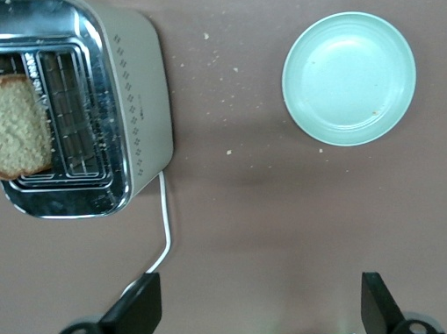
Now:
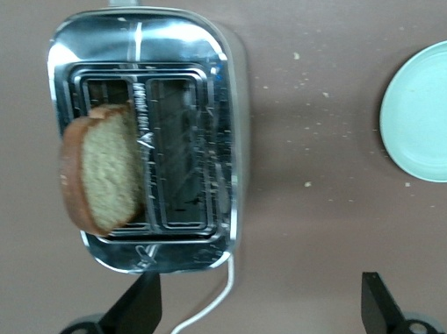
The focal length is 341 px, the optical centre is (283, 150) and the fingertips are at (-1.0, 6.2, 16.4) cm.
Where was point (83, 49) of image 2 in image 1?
out of view
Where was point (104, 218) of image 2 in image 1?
[7, 165]
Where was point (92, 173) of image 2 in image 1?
out of view
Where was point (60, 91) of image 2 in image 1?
out of view
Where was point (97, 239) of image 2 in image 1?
[11, 187]
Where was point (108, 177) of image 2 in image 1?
[9, 132]
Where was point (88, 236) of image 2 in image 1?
[3, 184]
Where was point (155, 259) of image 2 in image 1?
[63, 205]
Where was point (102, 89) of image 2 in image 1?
[11, 63]
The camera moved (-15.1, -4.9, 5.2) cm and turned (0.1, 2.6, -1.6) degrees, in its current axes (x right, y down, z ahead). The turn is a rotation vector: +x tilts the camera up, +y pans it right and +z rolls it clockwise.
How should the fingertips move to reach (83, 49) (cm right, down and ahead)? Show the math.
Match in image 1: out of view, so can't triangulate
Depth by eye ≈ 27.0 cm
Right of the camera ≈ -16.0 cm
Down from the camera ≈ -8.1 cm
From the fingertips = (right, down, depth) - fingertips = (-16.0, -8.1, 27.0) - (-1.0, 6.2, 16.4) = (-15.0, -14.3, 10.6) cm
Between the fingers? no
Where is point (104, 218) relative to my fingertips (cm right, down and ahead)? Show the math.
Match in image 1: (7, 165)
Lens distortion: small
Corrected for the turn = (7, 165) rotated by (-0.1, -2.6, 1.6) degrees = (-20, 158)
Parallax in x = -20 - 104 = -124 px
Pixels from centre = -20 - 283 = -303 px
Depth = (focal length · move right - pixels from centre · move ahead) / parallax = (341 · (-15.1) - (-303) · 5.2) / (-124) = (-5149.1 - (-1575.6)) / (-124) = -3573.5 / (-124) = 28.8 cm
Right of the camera = (x - centre x) · depth / focal length = (104 - 283) · 28.8 / 341 = -15.1 cm
Down from the camera = (y - centre y) · depth / focal length = (218 - 150) · 28.8 / 341 = 5.7 cm
From the fingertips = (right, down, depth) - fingertips = (-15.1, 5.7, 28.8) - (-1.0, 6.2, 16.4) = (-14.1, -0.5, 12.4) cm
Between the fingers? no
